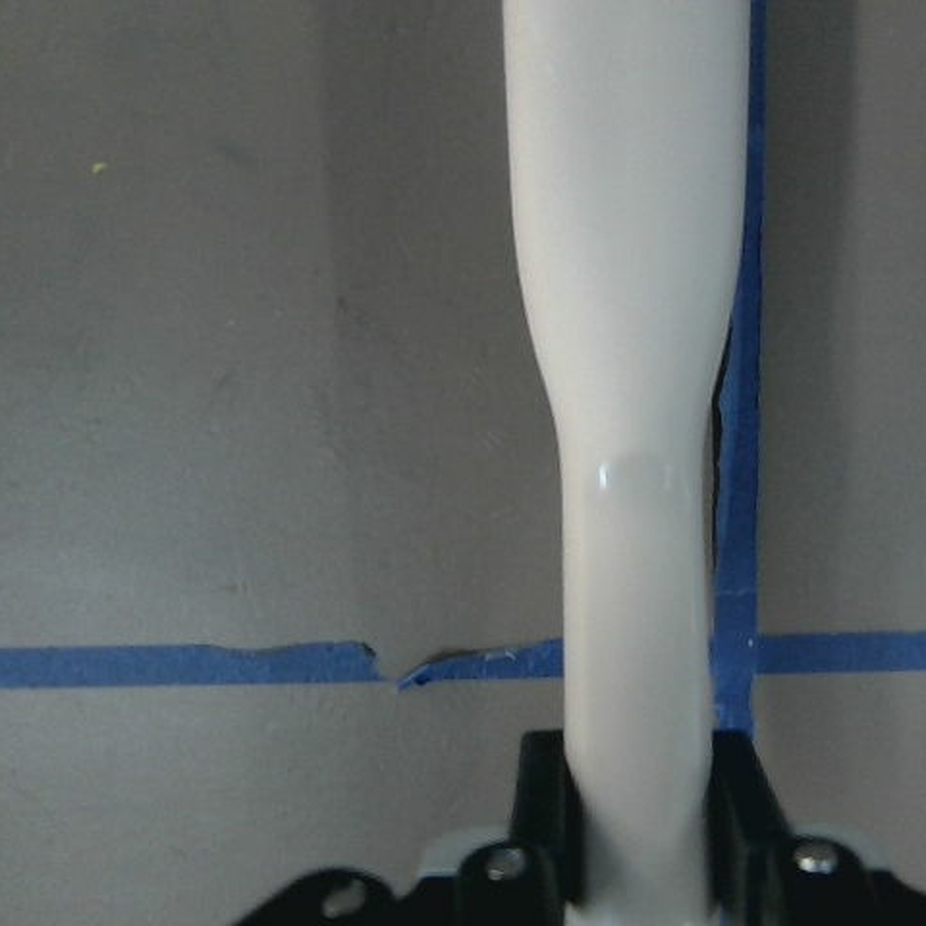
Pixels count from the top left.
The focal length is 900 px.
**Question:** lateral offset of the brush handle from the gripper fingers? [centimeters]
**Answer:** left 0.4 cm

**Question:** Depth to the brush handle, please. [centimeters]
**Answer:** 13.6 cm

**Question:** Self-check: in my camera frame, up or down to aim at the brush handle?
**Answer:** up

